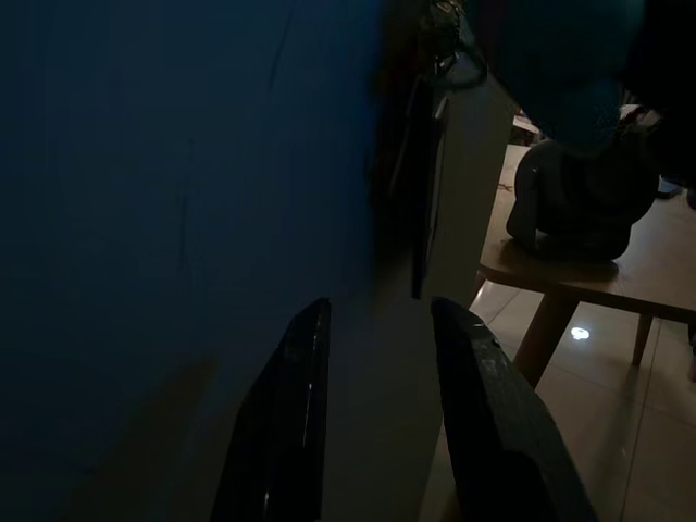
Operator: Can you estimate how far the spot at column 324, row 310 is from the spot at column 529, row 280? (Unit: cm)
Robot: 51 centimetres
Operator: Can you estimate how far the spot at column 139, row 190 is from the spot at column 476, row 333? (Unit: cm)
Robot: 8 centimetres
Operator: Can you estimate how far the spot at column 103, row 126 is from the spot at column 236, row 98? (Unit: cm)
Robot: 4 centimetres
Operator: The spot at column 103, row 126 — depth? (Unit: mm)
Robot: 94 millimetres
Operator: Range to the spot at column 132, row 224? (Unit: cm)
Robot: 11 centimetres
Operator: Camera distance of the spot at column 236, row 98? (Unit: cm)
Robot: 12 centimetres
